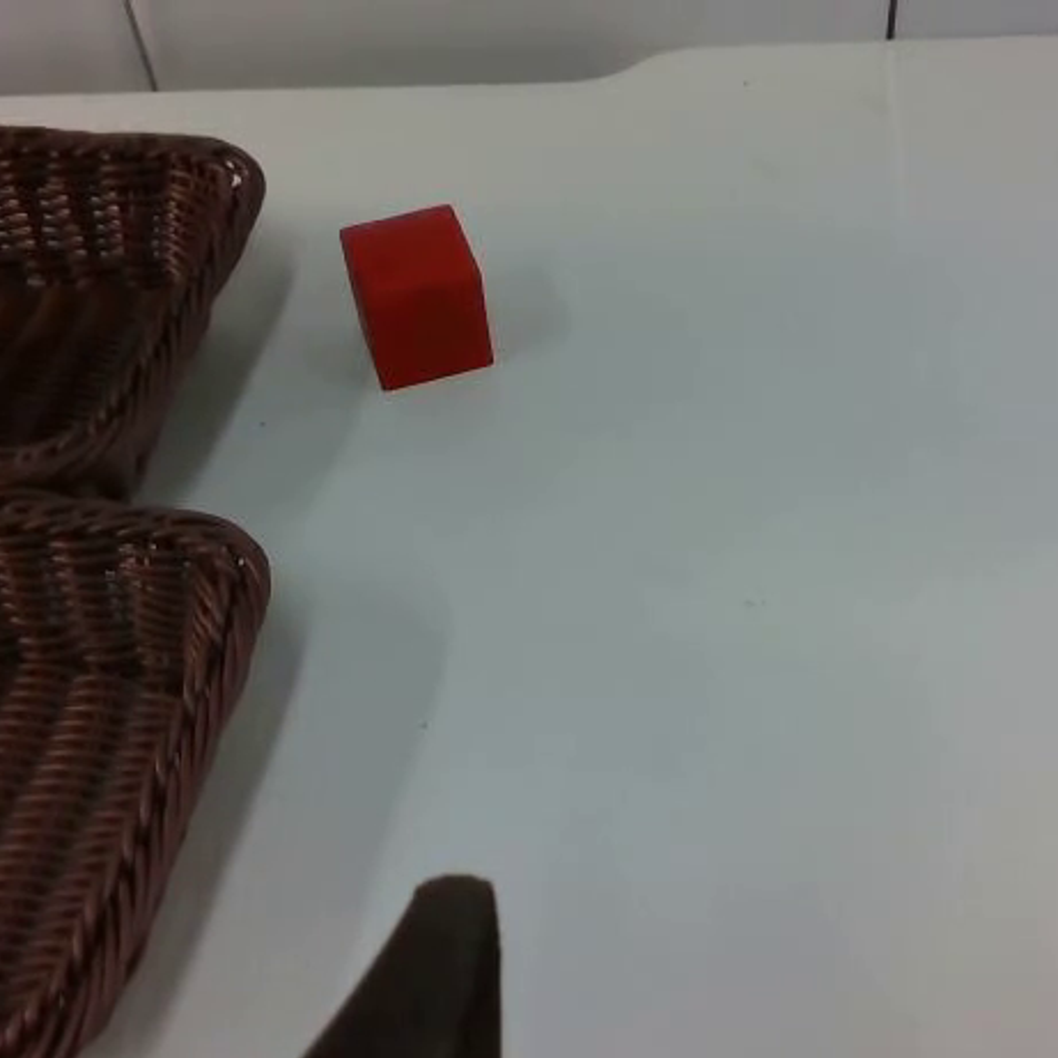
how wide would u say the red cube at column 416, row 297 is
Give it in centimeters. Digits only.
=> 5.1
